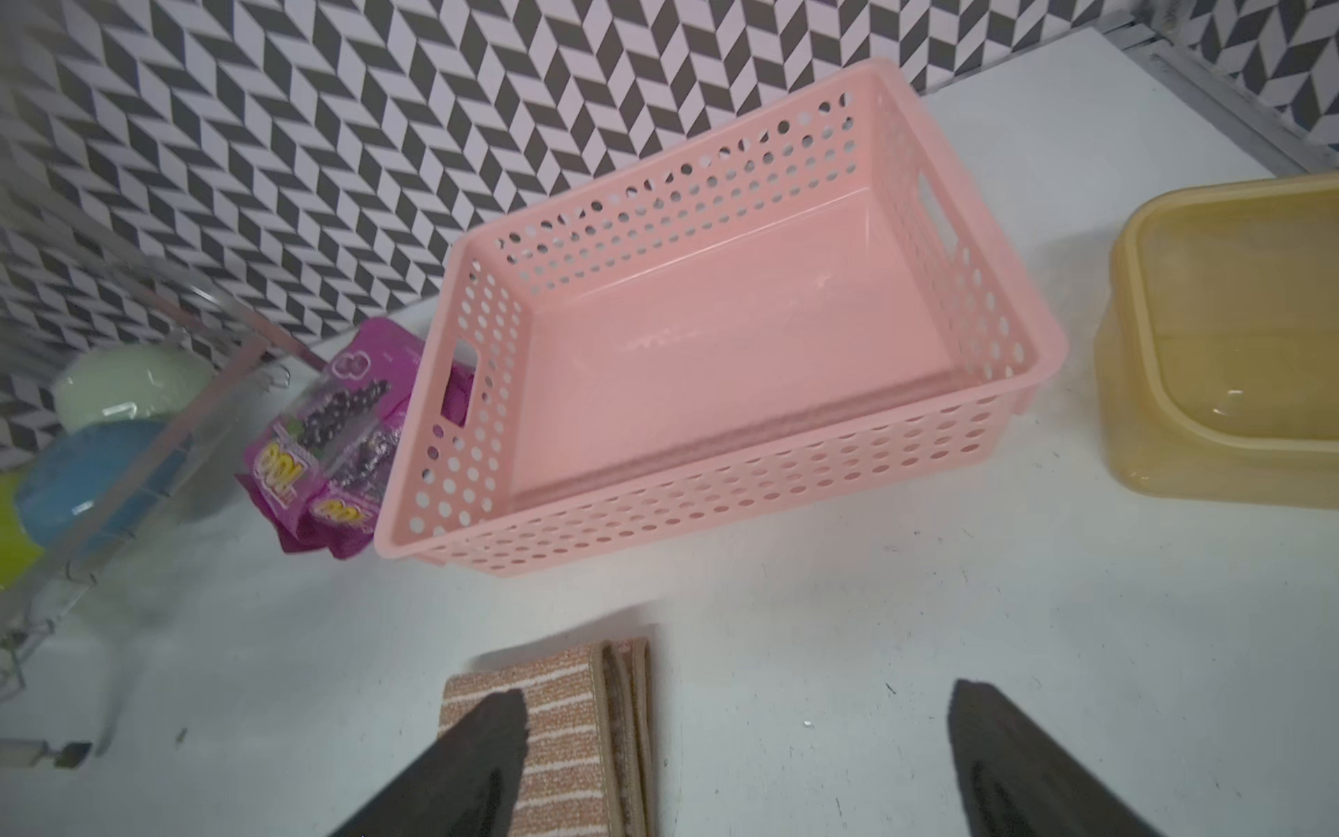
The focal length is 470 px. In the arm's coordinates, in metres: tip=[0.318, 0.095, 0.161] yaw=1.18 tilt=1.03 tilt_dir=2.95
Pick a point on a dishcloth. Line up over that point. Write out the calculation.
Dishcloth: pixel (588, 699)
Going straight down, the gripper lands at: (793, 718)
Gap right in the picture ~ -0.098 m
Gap up in the picture ~ 0.006 m
Picture right, in the arm's axes = (cos(yaw), sin(yaw)) = (cos(1.18), sin(1.18)) = (0.381, 0.925)
Picture up, in the arm's axes = (-sin(yaw), cos(yaw)) = (-0.925, 0.381)
Move = gap right * picture right + gap up * picture up = -0.098 * (0.381, 0.925) + 0.006 * (-0.925, 0.381) = (-0.043, -0.088) m
Goal = tip + move = (0.318, 0.095) + (-0.043, -0.088) = (0.275, 0.007) m
Length of the move = sqrt((-0.043)**2 + (-0.088)**2) = 0.098 m
Lined up already (within 0.02 m)? 0.098 >= 0.02, so no
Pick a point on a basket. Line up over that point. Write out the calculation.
Basket: pixel (755, 329)
Going straight down, the gripper lands at: (793, 718)
Gap right in the picture ~ -0.002 m
Gap up in the picture ~ 0.221 m
Picture right, in the arm's axes = (cos(yaw), sin(yaw)) = (cos(1.18), sin(1.18)) = (0.381, 0.925)
Picture up, in the arm's axes = (-sin(yaw), cos(yaw)) = (-0.925, 0.381)
Move = gap right * picture right + gap up * picture up = -0.002 * (0.381, 0.925) + 0.221 * (-0.925, 0.381) = (-0.205, 0.082) m
Goal = tip + move = (0.318, 0.095) + (-0.205, 0.082) = (0.113, 0.177) m
Length of the move = sqrt((-0.205)**2 + 0.082**2) = 0.221 m
Lined up already (within 0.02 m)? 0.221 >= 0.02, so no
